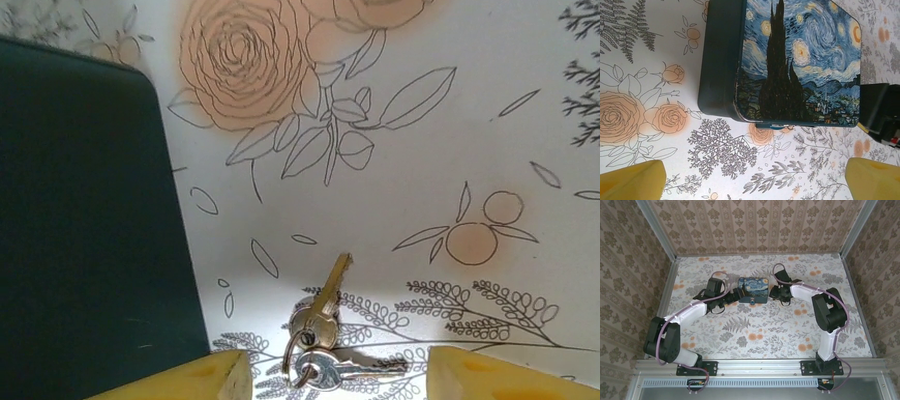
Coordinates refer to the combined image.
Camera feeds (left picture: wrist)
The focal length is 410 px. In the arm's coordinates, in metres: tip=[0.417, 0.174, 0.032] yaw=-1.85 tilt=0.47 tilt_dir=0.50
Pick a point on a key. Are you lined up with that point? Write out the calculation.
Key: pixel (323, 306)
Where the gripper would land: (359, 337)
Error right in the picture ≈ -0.010 m
Error up in the picture ≈ 0.009 m
Picture right, in the arm's axes = (cos(yaw), sin(yaw)) = (cos(-1.85), sin(-1.85)) = (-0.276, -0.961)
Picture up, in the arm's axes = (-sin(yaw), cos(yaw)) = (0.961, -0.276)
Move = error right * picture right + error up * picture up = -0.010 * (-0.276, -0.961) + 0.009 * (0.961, -0.276) = (0.011, 0.007) m
New position = tip + move = (0.417, 0.174) + (0.011, 0.007) = (0.428, 0.181) m
Distance to move = sqrt(0.011^2 + 0.007^2) = 0.013 m
Lined up (within 0.02 m)? 0.013 < 0.02, so yes
